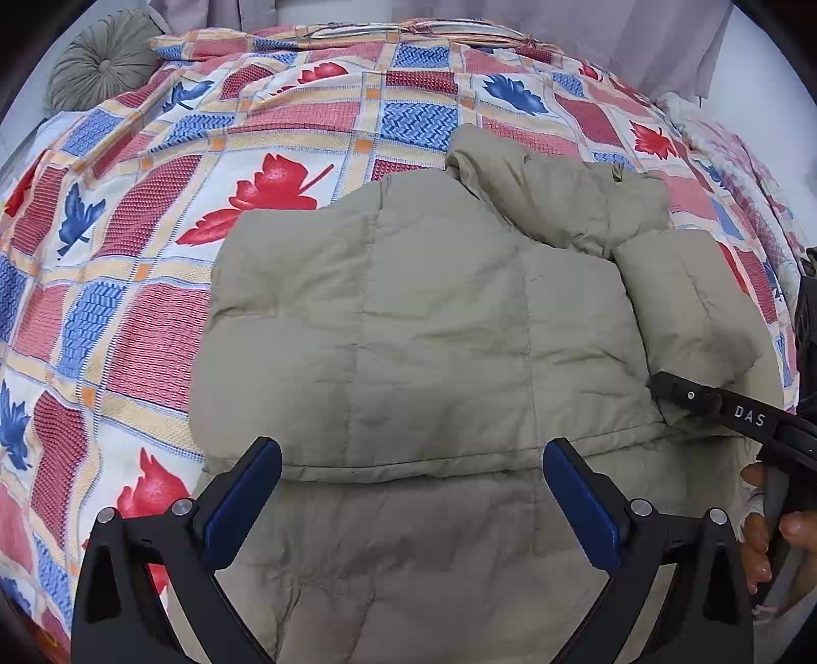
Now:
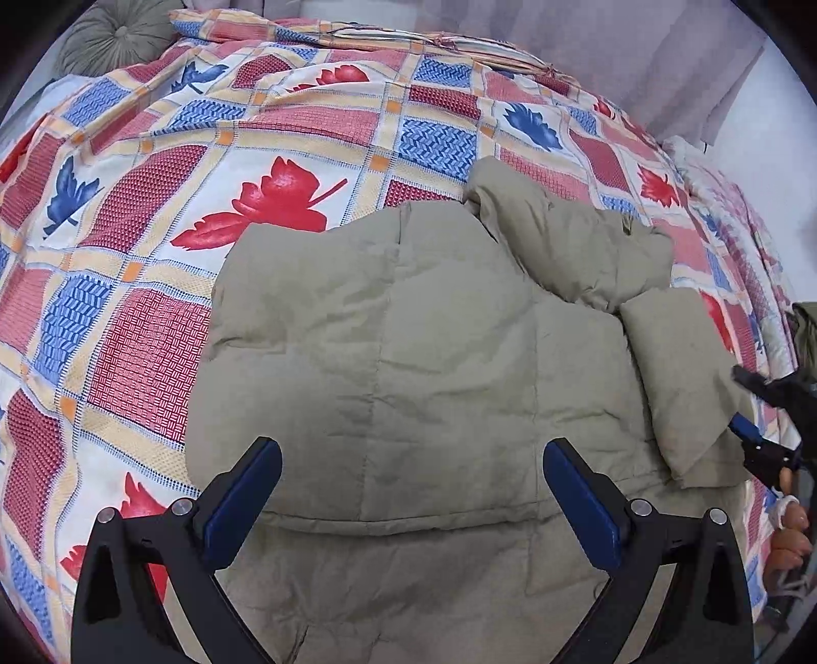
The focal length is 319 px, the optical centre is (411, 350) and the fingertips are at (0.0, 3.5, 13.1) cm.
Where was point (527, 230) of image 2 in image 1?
[507, 185]
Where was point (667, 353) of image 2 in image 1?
[669, 293]
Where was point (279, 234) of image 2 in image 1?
[268, 216]
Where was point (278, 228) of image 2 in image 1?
[267, 211]
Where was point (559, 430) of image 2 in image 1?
[555, 373]
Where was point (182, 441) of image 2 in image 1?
[188, 411]
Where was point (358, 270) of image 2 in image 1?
[339, 235]
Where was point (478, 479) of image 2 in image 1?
[469, 421]
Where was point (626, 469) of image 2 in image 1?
[636, 416]
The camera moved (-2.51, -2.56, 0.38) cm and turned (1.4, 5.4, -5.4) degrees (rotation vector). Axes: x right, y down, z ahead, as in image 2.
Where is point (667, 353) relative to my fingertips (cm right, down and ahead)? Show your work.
Same point in image 1: (669, 293)
Lens distortion: large, but it mostly cancels out here
Corrected for the turn = (669, 293) rotated by (-1.4, -5.4, 5.4) degrees = (625, 326)
Shift in x = 625 - 667 = -42 px
Pixels from centre = 625 - 411 = 214 px
Depth = (focal length × move right - pixels from centre × move ahead) / shift = (319 × (-2.51) - 214 × 0.38) / (-42) = (-800.69 - 81.32) / (-42) = -882.01 / (-42) = 21.0 cm
Right of the camera ≈ 22.3 cm
Down from the camera ≈ 0.2 cm
From the fingertips = (right, down, depth) - fingertips = (22.3, 0.2, 21.0) - (0.0, 3.5, 13.1) = (22.3, -3.3, 7.9) cm
Would the fingertips close on that exact spot? no
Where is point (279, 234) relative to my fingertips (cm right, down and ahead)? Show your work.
Same point in image 1: (268, 216)
Lens distortion: too large to triangulate
Depth ≈ 18.2 cm
Right of the camera ≈ -8.4 cm
Down from the camera ≈ -7.5 cm
From the fingertips = (right, down, depth) - fingertips = (-8.4, -7.5, 18.2) - (0.0, 3.5, 13.1) = (-8.4, -11.0, 5.1) cm
Would the fingertips close on that exact spot? no
